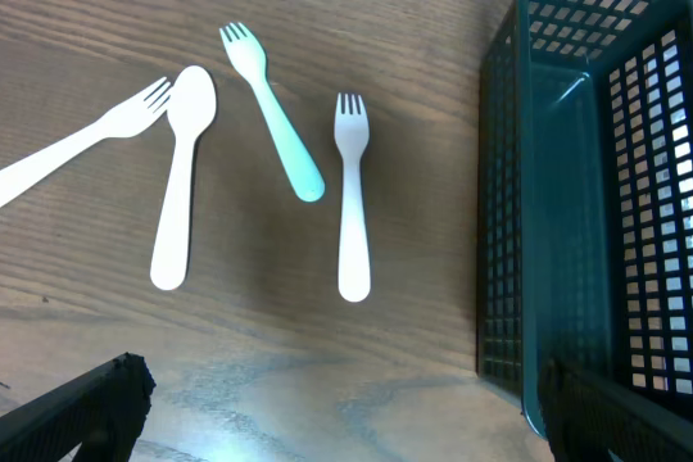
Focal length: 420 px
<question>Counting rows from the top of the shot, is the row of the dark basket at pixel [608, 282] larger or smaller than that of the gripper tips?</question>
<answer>The row number is smaller for the dark basket at pixel [608, 282].</answer>
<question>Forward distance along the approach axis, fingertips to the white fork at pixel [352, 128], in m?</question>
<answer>Approx. 0.246 m.</answer>
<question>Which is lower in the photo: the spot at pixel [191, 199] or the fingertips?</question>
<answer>In the photo, the fingertips appear lower than the spot at pixel [191, 199].</answer>
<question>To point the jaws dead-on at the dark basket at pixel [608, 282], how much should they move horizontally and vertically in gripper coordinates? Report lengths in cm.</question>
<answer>Go 20.3 cm to the right and 9.9 cm down.</answer>
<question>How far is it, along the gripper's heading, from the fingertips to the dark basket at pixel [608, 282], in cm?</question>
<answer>The dark basket at pixel [608, 282]: 19.1 cm.</answer>
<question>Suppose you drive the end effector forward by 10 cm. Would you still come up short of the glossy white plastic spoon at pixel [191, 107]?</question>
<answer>yes</answer>
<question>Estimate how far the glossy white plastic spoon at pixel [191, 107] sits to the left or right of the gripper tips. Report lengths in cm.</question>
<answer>Probably 10.8 cm to the left.</answer>
